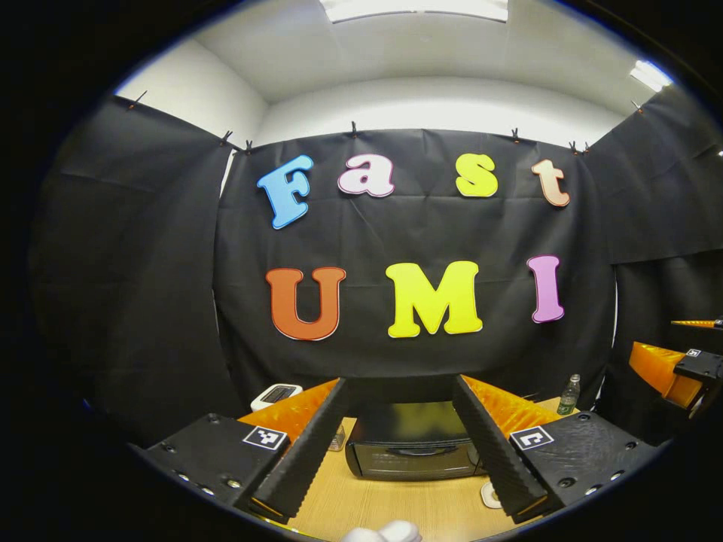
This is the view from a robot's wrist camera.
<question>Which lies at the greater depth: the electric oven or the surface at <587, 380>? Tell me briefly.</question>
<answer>The surface at <587, 380>, I'd say.</answer>
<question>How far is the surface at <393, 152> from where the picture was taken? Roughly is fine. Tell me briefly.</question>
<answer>The depth is 33 in.</answer>
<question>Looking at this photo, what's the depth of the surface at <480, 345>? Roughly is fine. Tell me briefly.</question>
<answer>It's roughly 27 in from the lens.</answer>
